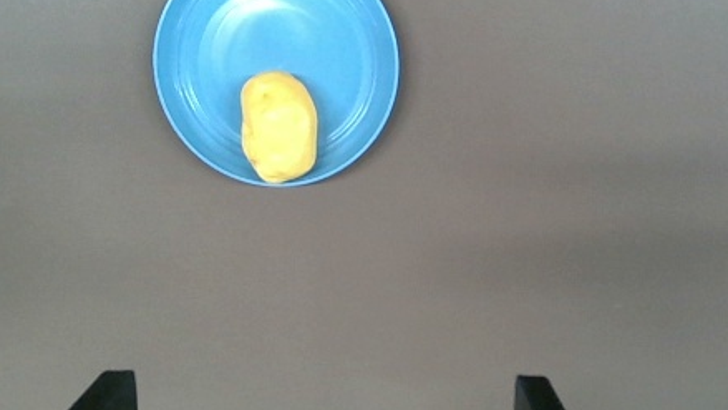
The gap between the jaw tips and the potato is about 351 millimetres.
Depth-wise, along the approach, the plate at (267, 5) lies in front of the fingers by 386 millimetres.
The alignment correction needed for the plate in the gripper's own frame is 73 millimetres left and 138 millimetres up.
